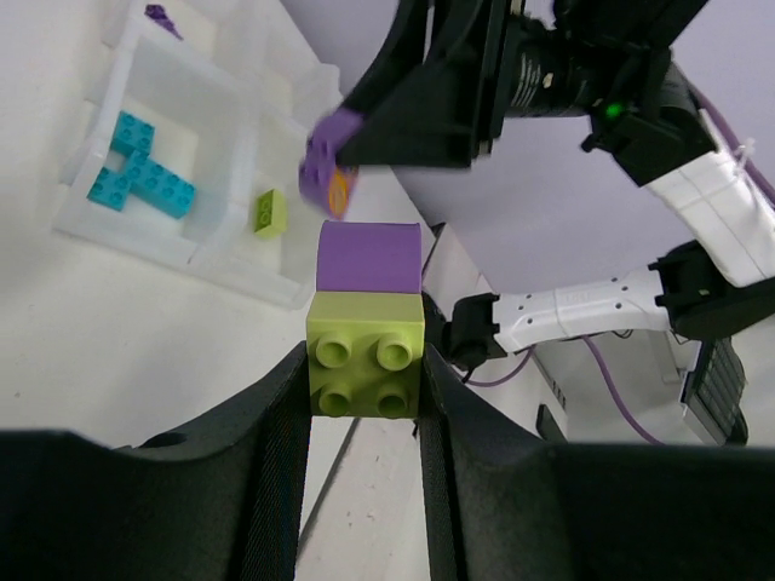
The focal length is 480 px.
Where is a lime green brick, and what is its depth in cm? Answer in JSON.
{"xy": [365, 335], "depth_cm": 12.5}
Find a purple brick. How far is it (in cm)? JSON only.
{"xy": [361, 257], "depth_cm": 14.1}
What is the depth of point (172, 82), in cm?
44.0
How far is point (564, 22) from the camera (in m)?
0.293
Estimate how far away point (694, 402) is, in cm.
70.3
